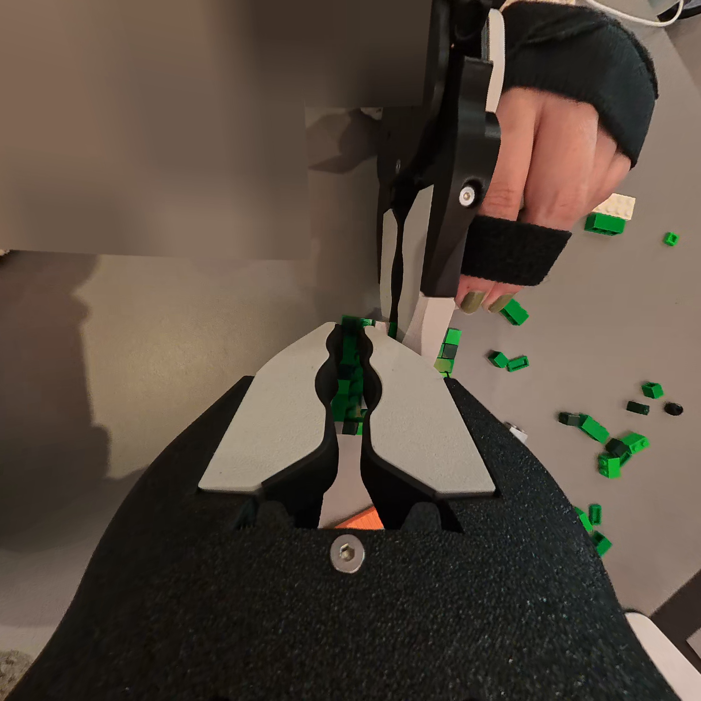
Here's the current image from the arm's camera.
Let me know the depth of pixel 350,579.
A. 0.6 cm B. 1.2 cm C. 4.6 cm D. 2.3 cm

C

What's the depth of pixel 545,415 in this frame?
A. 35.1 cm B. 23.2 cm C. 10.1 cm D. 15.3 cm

B

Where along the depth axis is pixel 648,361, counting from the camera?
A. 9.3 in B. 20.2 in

A

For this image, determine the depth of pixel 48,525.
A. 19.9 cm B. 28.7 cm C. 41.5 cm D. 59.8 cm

A

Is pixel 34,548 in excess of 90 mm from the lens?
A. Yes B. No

A

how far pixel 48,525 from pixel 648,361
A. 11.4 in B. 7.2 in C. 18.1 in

C

